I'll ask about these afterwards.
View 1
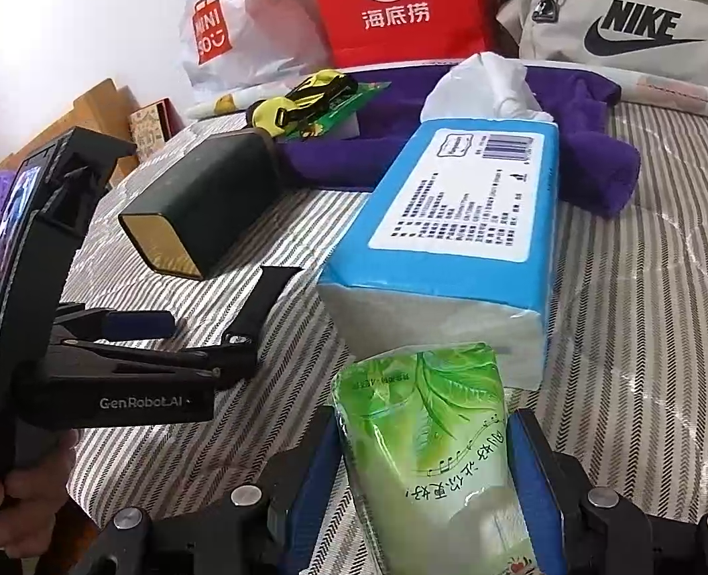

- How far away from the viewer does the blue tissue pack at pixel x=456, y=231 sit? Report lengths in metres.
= 0.162
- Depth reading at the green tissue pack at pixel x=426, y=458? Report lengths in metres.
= 0.104
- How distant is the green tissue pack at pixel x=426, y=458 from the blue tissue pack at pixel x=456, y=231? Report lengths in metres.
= 0.093
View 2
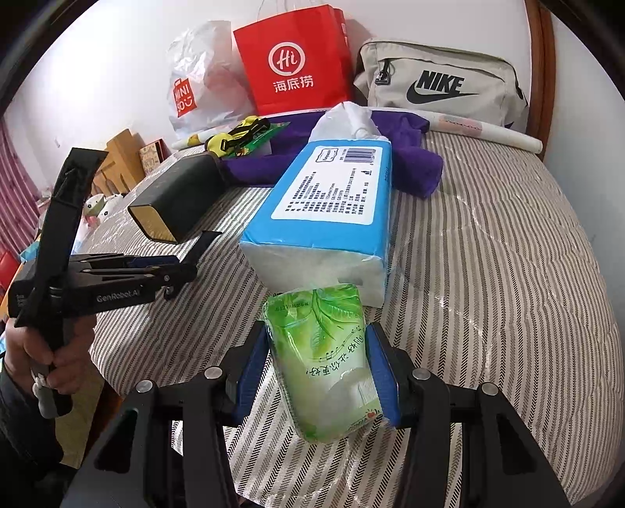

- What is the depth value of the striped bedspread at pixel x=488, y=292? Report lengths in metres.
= 0.153
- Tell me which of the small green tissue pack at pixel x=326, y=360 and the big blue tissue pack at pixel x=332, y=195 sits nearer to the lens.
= small green tissue pack
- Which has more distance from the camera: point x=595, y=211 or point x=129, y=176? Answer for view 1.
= point x=129, y=176
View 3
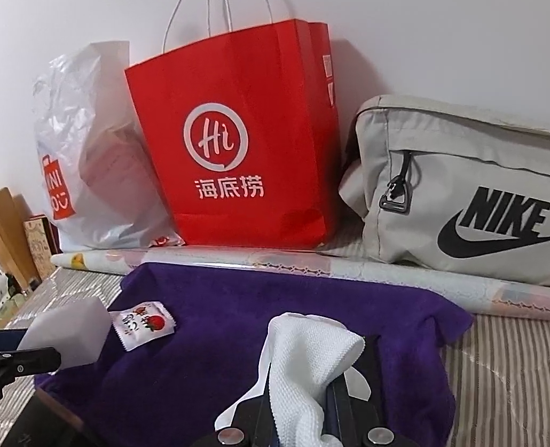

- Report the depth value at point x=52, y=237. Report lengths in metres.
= 0.789
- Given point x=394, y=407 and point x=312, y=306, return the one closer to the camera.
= point x=394, y=407
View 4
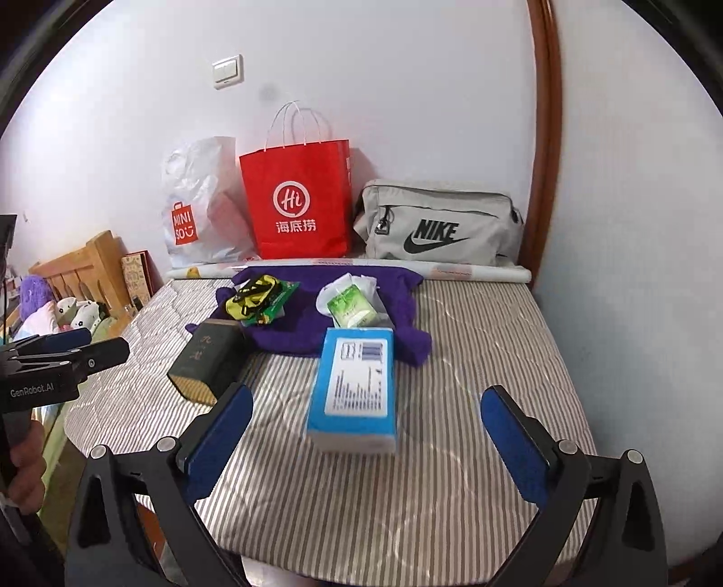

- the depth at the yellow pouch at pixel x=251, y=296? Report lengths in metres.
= 0.452
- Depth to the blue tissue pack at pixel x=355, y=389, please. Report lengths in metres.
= 0.295
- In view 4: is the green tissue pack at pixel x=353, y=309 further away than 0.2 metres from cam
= Yes.
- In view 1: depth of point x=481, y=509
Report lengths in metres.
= 0.097
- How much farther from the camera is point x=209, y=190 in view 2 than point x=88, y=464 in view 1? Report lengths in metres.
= 0.076
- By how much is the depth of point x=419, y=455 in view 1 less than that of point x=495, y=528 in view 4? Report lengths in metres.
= 0.097
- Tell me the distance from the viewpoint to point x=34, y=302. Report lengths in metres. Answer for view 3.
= 0.455
